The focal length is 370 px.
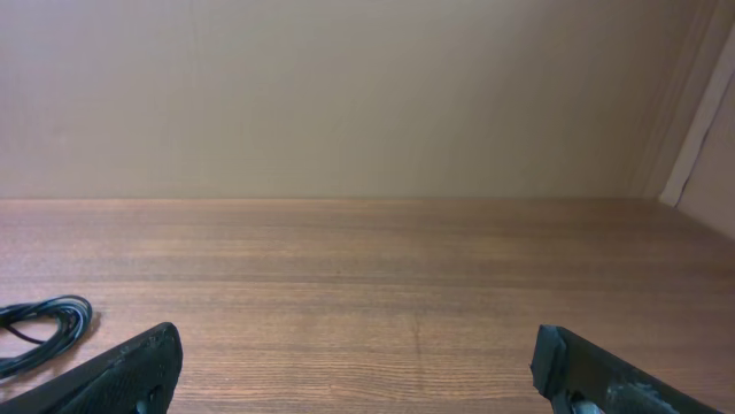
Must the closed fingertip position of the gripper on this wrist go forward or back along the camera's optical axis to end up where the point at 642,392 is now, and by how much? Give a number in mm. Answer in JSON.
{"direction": "back", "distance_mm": 32}

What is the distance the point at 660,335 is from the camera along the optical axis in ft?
1.152

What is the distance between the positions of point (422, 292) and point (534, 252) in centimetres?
17.8

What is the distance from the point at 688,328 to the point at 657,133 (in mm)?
368

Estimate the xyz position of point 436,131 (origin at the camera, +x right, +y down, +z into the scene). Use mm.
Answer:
(115, -117, 585)

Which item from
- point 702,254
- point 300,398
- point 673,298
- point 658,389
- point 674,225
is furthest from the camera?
point 674,225

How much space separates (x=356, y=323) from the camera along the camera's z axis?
0.362 meters

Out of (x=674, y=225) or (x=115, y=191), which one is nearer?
(x=674, y=225)

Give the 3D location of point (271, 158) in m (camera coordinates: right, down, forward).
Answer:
(-0.148, -0.077, 0.598)

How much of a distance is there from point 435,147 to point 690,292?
1.192 feet

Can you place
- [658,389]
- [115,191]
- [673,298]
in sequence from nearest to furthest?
[658,389] → [673,298] → [115,191]

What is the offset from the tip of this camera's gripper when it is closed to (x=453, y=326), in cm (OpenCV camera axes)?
(8.6, 8.1, 26.5)

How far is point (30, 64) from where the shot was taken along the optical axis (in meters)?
0.530

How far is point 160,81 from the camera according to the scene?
1.781ft

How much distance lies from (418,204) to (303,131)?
0.217 meters

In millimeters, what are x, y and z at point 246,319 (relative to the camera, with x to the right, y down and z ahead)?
(-116, 111, 367)

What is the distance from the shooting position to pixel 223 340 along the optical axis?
0.340 m

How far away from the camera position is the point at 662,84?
562mm

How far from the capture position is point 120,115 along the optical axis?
563 millimetres

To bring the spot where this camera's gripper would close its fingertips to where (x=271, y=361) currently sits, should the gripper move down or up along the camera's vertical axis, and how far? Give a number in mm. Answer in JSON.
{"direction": "down", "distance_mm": 99}

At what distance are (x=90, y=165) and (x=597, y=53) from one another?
2.630 feet

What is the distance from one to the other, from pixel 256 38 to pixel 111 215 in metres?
0.344

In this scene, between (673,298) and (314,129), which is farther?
(314,129)

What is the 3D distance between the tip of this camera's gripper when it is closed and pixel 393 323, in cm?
28.0

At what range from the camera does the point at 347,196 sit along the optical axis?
2.063 feet

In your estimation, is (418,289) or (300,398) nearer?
(300,398)

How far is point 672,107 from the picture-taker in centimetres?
57.8
